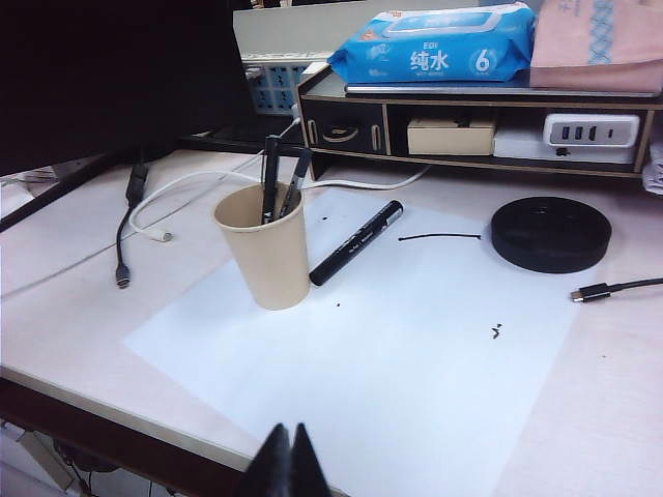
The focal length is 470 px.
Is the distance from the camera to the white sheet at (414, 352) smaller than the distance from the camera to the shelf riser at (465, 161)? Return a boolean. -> true
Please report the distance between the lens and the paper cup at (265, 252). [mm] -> Somewhere near 368 mm.
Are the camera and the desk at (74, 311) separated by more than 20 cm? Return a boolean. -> true
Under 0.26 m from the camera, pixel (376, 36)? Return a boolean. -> false
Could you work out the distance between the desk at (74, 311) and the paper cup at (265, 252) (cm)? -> 21.9 cm or so.
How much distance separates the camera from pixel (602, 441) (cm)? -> Somewhere near 27.7 cm.
